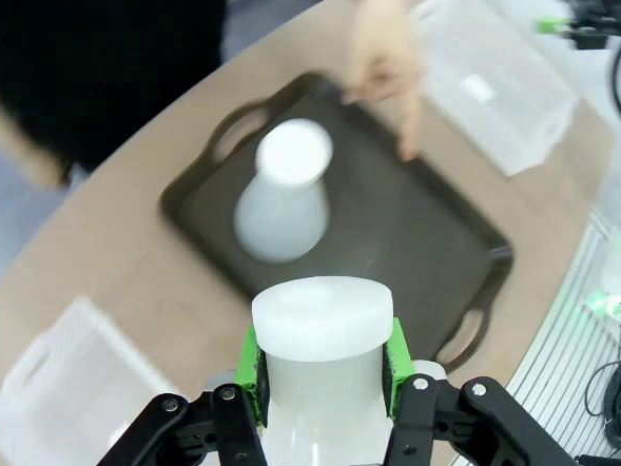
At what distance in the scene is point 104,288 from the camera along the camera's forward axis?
0.40 meters

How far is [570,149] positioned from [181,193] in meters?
0.65

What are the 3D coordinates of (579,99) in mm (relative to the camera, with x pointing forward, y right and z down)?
(625, 559, -279)

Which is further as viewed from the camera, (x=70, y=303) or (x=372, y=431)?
(x=70, y=303)

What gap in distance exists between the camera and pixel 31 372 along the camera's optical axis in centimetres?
29.9

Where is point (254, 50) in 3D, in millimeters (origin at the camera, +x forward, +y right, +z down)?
(517, -82, -269)

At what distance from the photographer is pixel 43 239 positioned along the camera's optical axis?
1.310 feet

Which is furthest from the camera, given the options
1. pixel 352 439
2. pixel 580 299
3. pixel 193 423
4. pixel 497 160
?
pixel 580 299

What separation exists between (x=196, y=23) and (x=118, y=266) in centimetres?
32.8

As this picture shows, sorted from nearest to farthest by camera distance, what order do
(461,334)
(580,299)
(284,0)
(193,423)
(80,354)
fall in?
1. (193,423)
2. (80,354)
3. (461,334)
4. (580,299)
5. (284,0)

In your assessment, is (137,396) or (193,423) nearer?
(193,423)

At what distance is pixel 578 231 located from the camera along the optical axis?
0.53 m

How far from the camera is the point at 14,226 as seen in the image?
1065mm

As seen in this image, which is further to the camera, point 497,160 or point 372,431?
point 497,160

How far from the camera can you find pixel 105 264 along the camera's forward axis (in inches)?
16.01

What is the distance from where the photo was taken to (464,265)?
0.48 metres

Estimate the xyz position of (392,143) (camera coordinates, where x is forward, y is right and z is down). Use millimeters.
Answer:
(491, 109, -118)

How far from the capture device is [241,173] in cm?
45.8

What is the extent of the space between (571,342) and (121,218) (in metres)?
0.83

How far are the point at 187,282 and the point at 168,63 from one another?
294 millimetres

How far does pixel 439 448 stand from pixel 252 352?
40.7 cm

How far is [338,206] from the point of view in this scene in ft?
1.54

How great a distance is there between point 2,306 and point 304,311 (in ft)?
1.51
